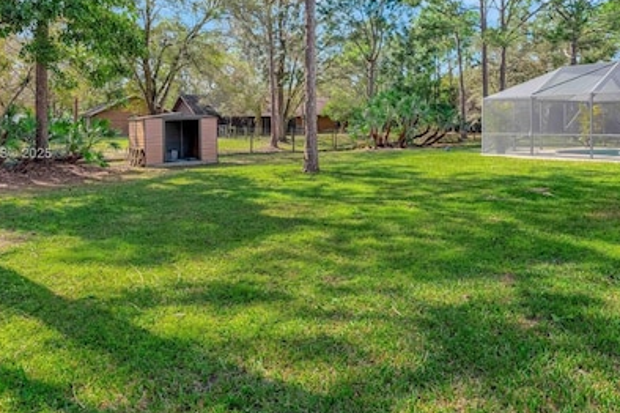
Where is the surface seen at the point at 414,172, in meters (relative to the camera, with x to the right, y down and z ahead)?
(2.49, -0.81, 11.62)

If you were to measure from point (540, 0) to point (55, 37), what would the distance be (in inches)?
971

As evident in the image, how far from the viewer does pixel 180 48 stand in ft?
68.9

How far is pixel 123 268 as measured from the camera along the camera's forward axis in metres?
4.38

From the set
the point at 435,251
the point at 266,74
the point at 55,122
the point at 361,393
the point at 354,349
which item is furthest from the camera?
the point at 266,74

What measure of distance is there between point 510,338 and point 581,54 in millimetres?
31261

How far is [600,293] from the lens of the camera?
11.1ft

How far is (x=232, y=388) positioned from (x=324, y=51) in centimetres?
2990

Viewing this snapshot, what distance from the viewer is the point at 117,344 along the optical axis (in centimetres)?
293

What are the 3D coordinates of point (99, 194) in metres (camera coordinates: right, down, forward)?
(-3.54, -0.24, 8.90)

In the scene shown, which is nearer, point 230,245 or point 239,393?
point 239,393

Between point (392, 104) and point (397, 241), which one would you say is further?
point (392, 104)

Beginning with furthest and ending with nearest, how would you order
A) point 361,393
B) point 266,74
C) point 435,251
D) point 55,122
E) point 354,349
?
1. point 266,74
2. point 55,122
3. point 435,251
4. point 354,349
5. point 361,393

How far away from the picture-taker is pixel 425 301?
3.38 m

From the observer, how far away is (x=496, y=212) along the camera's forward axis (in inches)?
253

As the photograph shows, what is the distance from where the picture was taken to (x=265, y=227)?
19.2 ft

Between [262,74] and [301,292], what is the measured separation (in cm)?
2789

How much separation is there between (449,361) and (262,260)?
7.40 ft

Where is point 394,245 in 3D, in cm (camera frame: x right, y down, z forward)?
(84, 37, 494)

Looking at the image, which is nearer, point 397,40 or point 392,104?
point 392,104

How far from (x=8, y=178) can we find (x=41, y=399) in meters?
10.4

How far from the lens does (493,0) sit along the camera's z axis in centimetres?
2597

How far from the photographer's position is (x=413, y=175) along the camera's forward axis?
11.0 meters
